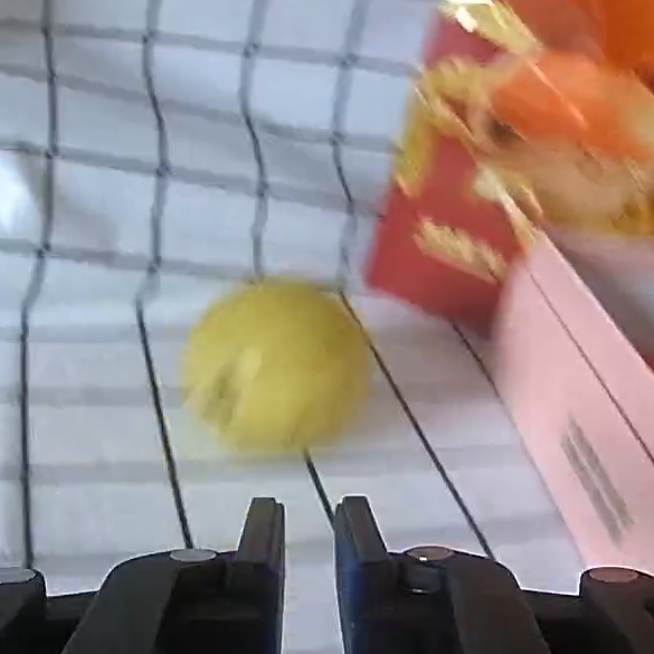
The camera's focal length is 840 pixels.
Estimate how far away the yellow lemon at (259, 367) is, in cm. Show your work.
Real span ≈ 6.2 cm
Opposite edges: (180, 367), (368, 367)
Span in the image = 368 − 180 = 188 px
Distance from the camera = focal length × real span ÷ span in the image = 840 × 6.2 ÷ 188 = 27.7 cm
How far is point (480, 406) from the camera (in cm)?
32.6
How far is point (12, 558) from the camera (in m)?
0.219
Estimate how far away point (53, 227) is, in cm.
30.7
